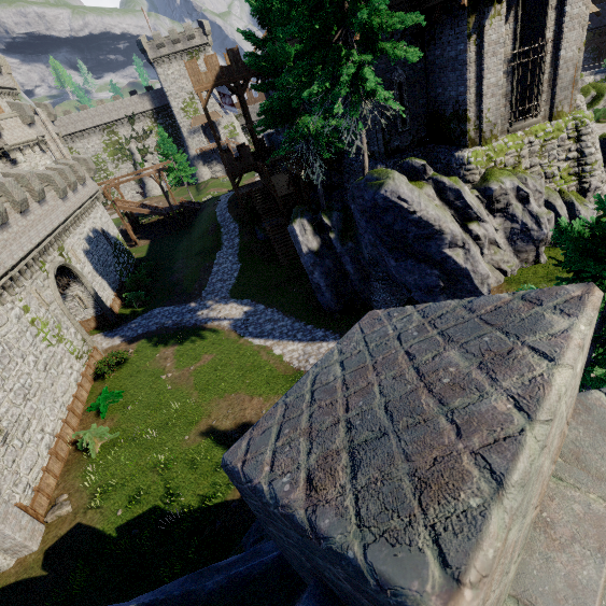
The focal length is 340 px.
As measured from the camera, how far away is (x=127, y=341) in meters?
26.4

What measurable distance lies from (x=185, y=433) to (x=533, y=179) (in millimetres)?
20535

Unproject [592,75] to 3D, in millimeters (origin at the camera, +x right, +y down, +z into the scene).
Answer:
(31084, -24309, 36057)

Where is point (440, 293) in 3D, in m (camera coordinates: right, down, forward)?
(6.27, -0.43, 15.40)

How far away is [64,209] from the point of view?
27.9 metres

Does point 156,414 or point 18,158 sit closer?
point 156,414

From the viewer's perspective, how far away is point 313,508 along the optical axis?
111 centimetres

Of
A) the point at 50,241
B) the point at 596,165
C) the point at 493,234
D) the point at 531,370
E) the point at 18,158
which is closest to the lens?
the point at 531,370

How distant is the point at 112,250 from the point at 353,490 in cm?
4021

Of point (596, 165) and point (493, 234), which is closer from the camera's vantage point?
point (493, 234)

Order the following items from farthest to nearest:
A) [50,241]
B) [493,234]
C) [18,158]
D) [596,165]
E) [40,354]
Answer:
[18,158] → [50,241] → [40,354] → [596,165] → [493,234]

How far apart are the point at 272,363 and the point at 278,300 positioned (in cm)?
661

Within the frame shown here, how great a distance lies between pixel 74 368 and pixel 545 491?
84.8ft

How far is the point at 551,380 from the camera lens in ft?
3.40

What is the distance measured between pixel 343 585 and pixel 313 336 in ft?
64.9

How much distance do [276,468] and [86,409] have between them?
2395 centimetres

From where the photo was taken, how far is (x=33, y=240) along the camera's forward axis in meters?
22.3

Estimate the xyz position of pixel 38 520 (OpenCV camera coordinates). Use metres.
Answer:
(-11.21, 9.25, 14.95)

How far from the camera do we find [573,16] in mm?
14002

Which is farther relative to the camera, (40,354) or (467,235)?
(40,354)

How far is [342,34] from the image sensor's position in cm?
1202

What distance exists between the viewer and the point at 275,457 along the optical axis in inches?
57.9

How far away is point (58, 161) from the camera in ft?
104
